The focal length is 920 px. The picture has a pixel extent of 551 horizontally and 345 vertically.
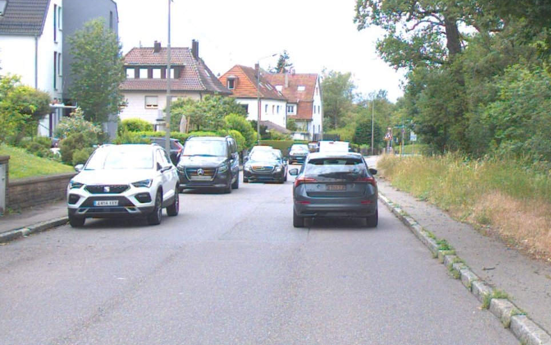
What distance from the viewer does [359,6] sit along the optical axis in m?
48.6

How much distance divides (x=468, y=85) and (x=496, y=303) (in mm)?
40009

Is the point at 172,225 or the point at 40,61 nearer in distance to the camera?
the point at 172,225

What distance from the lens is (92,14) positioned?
62869 mm

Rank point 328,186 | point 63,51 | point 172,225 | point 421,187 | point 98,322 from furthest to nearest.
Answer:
point 63,51
point 421,187
point 172,225
point 328,186
point 98,322

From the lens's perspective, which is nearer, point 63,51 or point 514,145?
point 514,145

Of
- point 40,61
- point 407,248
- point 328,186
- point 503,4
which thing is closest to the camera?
point 503,4

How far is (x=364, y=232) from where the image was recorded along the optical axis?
18.3m

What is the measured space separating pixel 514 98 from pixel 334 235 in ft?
61.7

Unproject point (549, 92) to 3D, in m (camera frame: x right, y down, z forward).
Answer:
(10.07, -2.80, 33.21)

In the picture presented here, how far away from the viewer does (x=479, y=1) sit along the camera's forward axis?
13.6 metres

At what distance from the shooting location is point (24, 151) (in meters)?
34.1

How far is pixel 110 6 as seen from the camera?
63071mm

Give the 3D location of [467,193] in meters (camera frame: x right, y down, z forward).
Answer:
(4.43, 0.47, 21.05)

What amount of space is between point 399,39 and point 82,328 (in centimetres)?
4212

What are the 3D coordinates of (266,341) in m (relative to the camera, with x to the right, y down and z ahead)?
(-0.07, 1.36, 7.86)

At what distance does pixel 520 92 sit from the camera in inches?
1332

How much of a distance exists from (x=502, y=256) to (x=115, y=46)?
50126mm

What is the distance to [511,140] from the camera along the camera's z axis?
39.9 meters

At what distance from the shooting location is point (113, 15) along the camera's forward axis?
6424 centimetres

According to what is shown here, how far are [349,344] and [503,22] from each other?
786cm

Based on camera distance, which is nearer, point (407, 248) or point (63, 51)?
point (407, 248)

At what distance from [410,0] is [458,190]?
25865 millimetres
